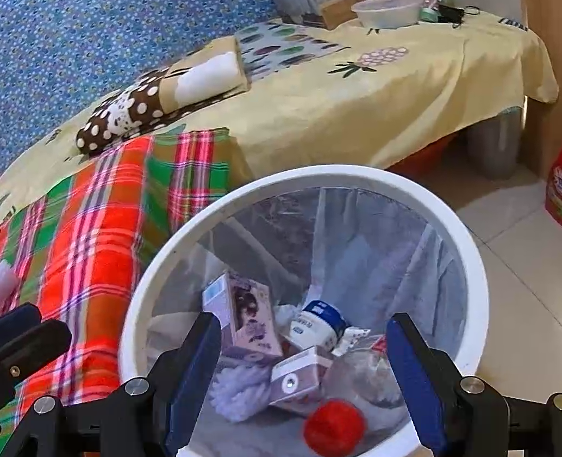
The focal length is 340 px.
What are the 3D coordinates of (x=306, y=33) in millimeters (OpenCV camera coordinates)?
(79, -674, 1016)

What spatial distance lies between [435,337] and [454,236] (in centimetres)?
10.0

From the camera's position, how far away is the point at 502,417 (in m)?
0.056

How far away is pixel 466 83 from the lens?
0.571 metres

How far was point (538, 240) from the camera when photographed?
2.195ft

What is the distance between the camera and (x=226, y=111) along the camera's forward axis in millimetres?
657

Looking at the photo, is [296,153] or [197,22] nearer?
[296,153]

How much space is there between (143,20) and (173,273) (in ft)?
4.432

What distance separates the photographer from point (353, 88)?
0.571 metres

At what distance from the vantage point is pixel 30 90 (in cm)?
109.6

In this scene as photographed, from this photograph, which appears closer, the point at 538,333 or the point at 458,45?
the point at 538,333

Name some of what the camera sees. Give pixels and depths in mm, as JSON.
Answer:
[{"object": "white trash bin", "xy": [466, 257], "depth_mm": 170}, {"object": "white jar", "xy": [316, 325], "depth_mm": 298}, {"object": "red cap", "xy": [333, 428], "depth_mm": 143}]

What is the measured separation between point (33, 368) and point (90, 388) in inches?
3.41

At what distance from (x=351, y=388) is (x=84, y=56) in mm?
1548

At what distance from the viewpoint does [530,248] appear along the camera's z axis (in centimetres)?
66.4

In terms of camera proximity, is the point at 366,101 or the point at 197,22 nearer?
the point at 366,101

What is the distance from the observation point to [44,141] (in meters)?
1.189

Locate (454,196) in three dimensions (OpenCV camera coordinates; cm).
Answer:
(48.8, -9.3, 85.6)
